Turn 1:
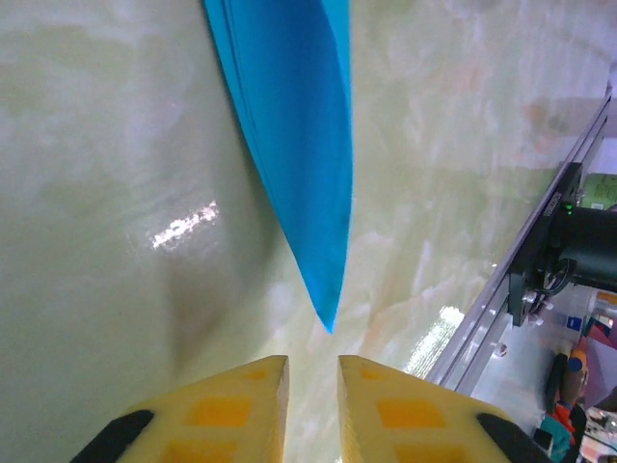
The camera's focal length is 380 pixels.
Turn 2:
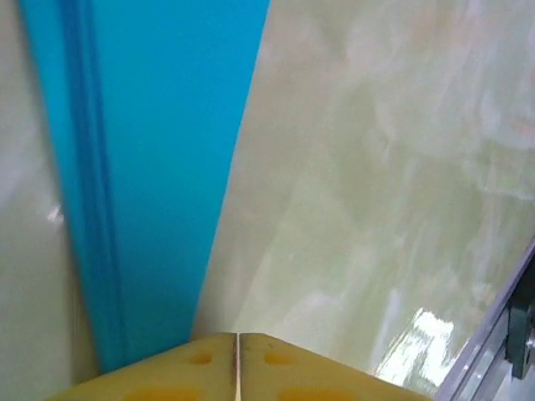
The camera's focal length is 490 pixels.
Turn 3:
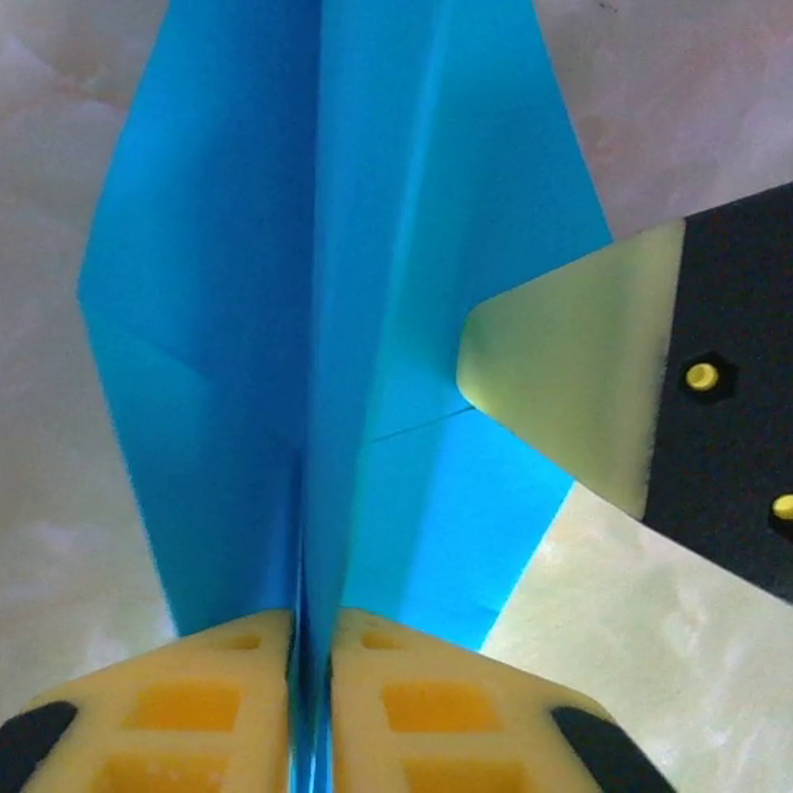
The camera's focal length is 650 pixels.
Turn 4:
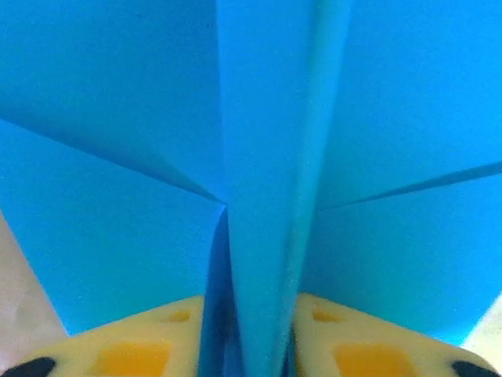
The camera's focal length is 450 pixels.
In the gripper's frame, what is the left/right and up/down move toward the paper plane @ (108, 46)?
26mm to the left, then 49mm up.

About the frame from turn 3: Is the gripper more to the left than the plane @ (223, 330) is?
No.

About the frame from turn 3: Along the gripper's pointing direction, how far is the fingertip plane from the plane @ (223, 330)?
23mm.

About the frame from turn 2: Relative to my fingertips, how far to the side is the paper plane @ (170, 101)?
10mm to the left.

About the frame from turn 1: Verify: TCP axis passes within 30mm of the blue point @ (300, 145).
No.

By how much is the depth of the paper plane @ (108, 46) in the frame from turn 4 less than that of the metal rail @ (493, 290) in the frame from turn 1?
189mm.

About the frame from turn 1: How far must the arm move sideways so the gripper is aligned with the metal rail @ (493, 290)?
128mm to the right.

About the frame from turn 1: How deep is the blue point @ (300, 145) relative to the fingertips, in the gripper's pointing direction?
13mm.

